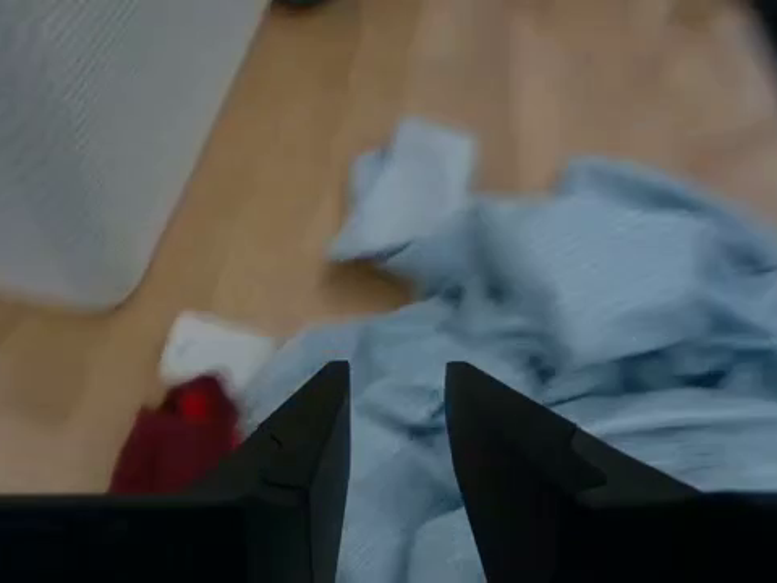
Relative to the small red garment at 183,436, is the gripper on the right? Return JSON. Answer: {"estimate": true}
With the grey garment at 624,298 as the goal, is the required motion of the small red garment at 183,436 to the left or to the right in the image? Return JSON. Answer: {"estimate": "right"}
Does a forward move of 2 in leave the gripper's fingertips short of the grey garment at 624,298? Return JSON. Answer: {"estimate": true}
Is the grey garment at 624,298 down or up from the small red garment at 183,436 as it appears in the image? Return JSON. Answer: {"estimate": "up"}
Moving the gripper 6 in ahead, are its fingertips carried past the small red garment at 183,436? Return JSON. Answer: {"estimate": true}
